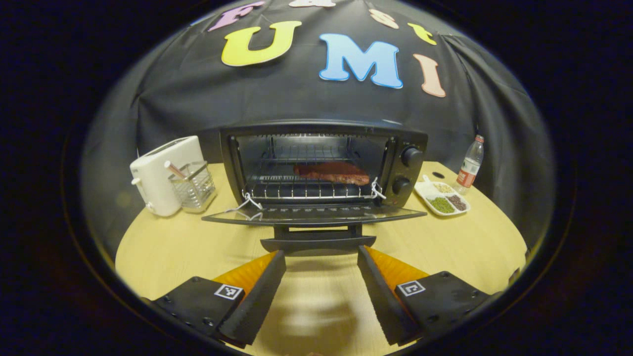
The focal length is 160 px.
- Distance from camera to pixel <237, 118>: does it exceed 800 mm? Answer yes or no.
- no
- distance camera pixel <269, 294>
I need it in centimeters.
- 8.3 cm
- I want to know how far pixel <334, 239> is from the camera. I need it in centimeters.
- 14.0 cm
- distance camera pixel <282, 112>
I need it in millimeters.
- 546 mm
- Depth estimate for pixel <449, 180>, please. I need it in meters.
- 0.444 m
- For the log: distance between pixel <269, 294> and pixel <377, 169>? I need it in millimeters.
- 288 mm
